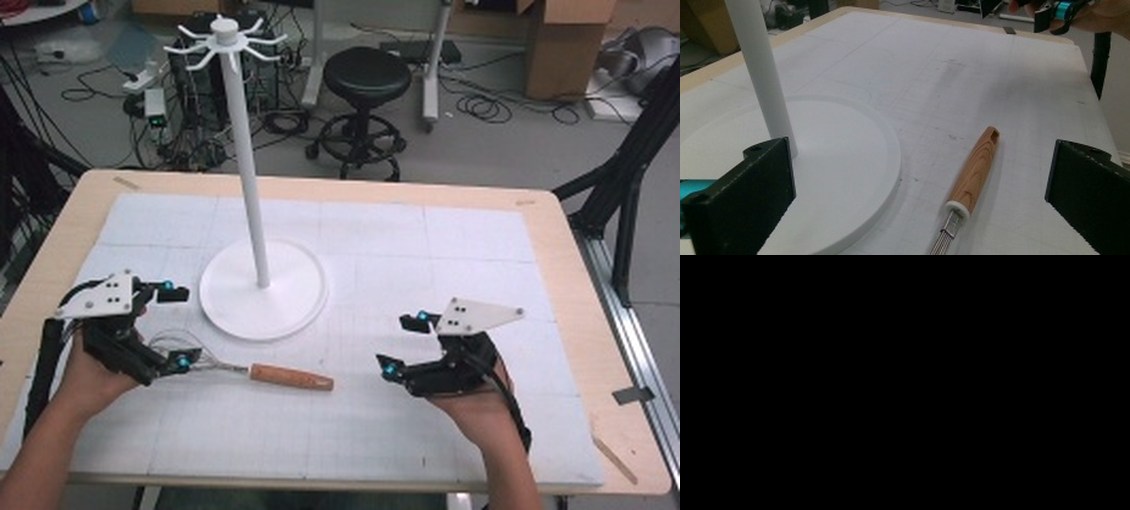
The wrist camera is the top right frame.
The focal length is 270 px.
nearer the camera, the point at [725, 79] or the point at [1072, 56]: the point at [725, 79]
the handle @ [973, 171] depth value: 0.219 m
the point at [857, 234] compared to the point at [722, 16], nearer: the point at [857, 234]
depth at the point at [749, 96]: 0.329 m
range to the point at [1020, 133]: 0.299 m
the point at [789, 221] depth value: 0.181 m
